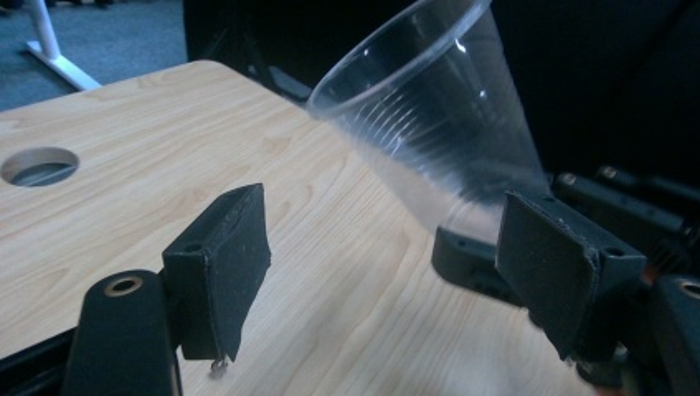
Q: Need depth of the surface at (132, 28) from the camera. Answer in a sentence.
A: The surface at (132, 28) is at a depth of 171 cm.
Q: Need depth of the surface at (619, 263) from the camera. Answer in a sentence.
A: The surface at (619, 263) is at a depth of 7 cm.
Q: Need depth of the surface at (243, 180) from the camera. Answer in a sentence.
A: The surface at (243, 180) is at a depth of 33 cm.
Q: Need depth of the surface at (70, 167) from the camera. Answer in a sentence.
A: The surface at (70, 167) is at a depth of 30 cm.
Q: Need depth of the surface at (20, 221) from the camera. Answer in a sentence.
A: The surface at (20, 221) is at a depth of 25 cm.
